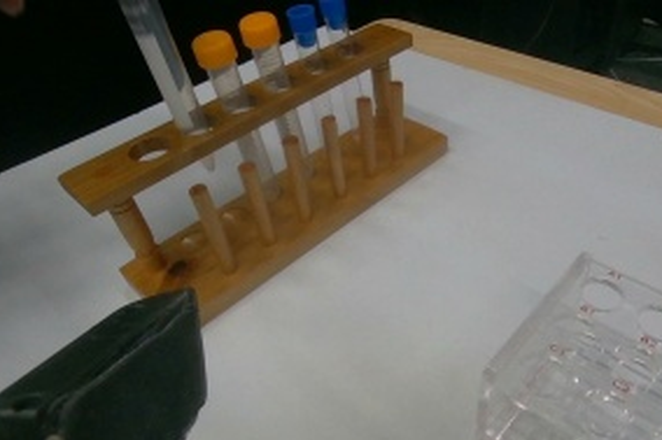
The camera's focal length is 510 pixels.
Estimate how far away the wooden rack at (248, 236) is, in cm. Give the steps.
Physical size ≈ 19.1 cm
Opposite edges: (133, 248), (402, 113)
Size in pixels = √((402 - 133)² + (248 - 113)²) = 301 px
Distance = focal length · physical size / size in pixels = 510 · 19.1 / 301 = 32.4 cm
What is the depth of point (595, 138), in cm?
40.3
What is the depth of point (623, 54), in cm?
178.0
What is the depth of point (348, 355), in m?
0.275
